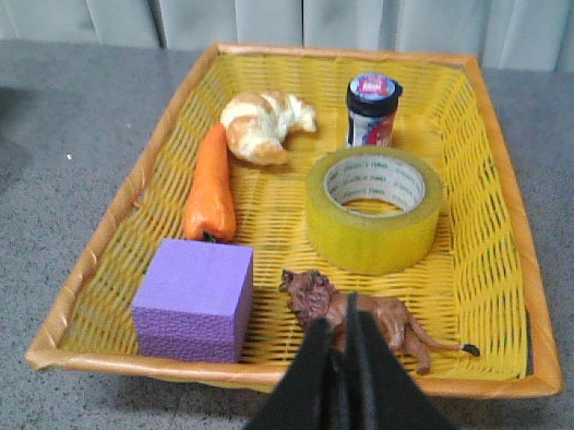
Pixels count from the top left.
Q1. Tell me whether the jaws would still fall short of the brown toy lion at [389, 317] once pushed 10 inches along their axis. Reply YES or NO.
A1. NO

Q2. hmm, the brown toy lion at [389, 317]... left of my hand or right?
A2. right

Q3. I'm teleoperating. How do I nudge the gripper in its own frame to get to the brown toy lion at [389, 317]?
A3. right by 1.3 inches, then down by 4.6 inches, then forward by 8.1 inches

